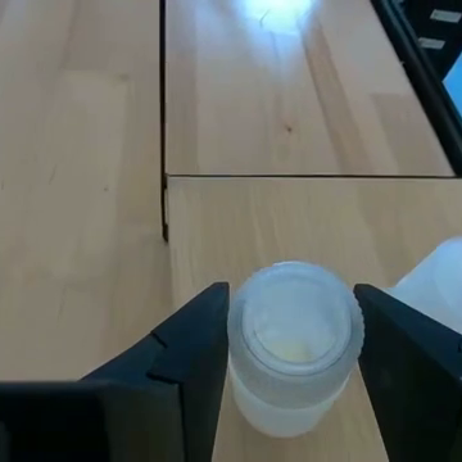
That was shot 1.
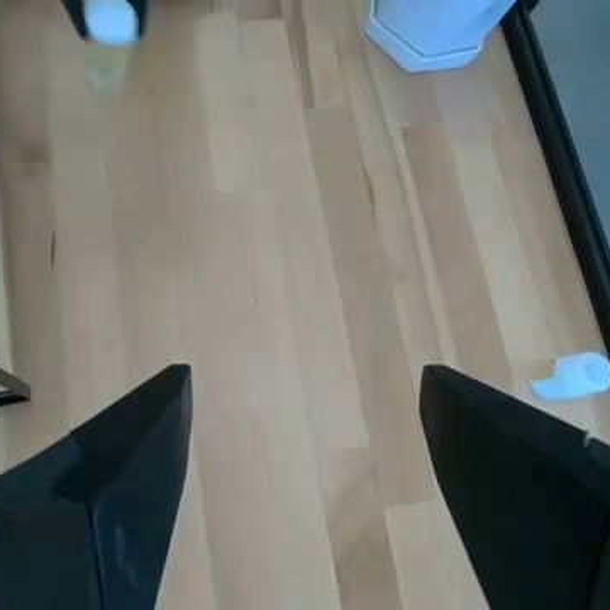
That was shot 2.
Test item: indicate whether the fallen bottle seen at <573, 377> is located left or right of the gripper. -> right
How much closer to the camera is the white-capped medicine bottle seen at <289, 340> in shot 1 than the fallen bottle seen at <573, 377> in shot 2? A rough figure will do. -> 34 centimetres
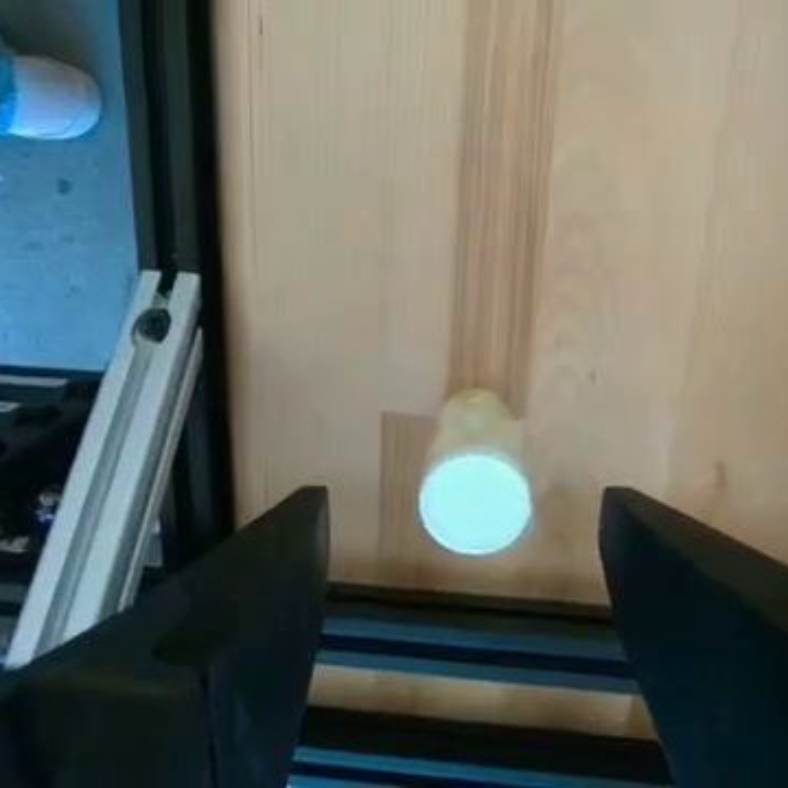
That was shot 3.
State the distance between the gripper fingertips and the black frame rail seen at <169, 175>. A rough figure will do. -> 16 centimetres
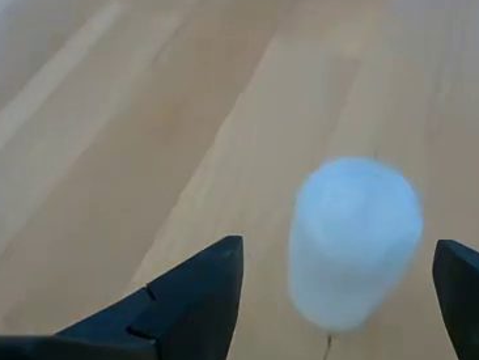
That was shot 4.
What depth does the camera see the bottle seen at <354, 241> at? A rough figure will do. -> 10 centimetres
